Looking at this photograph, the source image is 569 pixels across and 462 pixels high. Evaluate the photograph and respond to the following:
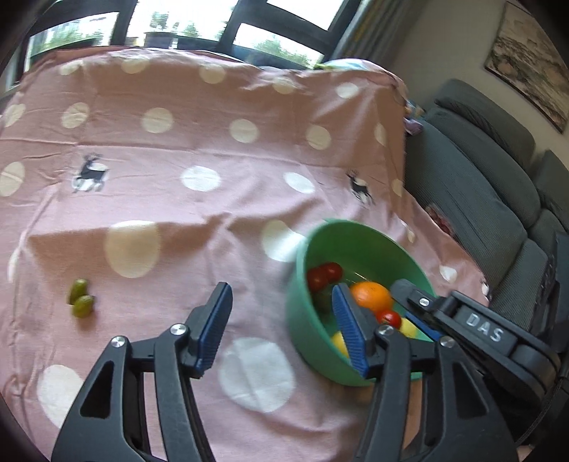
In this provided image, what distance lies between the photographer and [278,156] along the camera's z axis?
1.515 feet

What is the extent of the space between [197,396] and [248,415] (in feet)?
0.149

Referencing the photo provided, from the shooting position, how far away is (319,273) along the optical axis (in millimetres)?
251

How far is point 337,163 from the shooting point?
52.8 centimetres

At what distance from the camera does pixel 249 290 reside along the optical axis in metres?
0.198

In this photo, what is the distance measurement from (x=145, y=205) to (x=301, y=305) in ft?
0.770

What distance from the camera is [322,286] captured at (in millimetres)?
248

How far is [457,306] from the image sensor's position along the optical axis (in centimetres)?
7.5

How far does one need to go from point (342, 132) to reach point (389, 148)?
0.160m

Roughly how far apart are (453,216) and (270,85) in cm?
64.7

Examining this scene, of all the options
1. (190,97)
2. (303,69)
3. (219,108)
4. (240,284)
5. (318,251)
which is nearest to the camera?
(240,284)

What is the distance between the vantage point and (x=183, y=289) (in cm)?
19.8

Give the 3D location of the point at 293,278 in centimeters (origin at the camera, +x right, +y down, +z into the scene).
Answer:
(0.8, 4.4, 20.9)

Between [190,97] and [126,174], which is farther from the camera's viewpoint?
[190,97]

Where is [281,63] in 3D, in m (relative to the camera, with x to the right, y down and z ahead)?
(-0.023, -1.013, 1.020)

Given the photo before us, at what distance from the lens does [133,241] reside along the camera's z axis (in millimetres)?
190

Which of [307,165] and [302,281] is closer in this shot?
[302,281]

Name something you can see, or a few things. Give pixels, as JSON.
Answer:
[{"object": "grey sofa", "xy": [479, 185]}]
